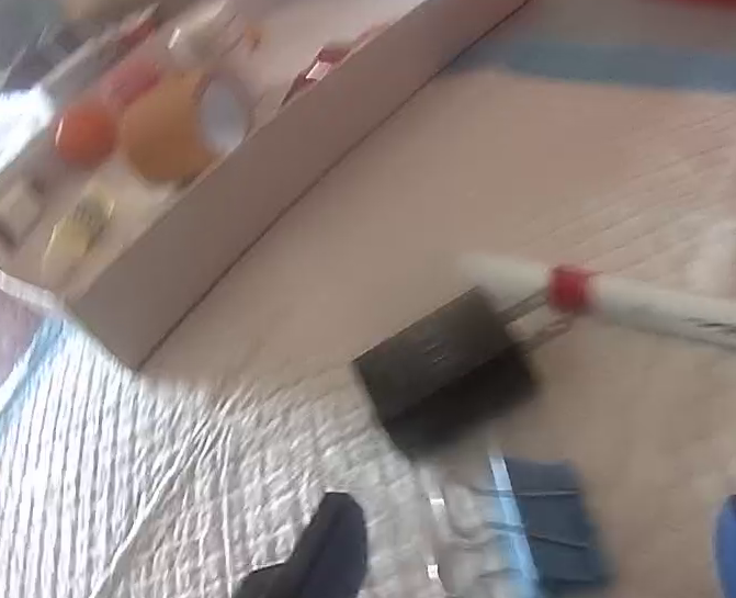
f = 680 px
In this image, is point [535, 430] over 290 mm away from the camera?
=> No
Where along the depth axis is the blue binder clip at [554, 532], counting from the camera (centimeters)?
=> 13.2
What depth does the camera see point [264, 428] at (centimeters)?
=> 20.4
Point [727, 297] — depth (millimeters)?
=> 166
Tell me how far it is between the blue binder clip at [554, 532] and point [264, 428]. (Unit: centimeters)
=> 10.1
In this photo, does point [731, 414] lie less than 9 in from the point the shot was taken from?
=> Yes
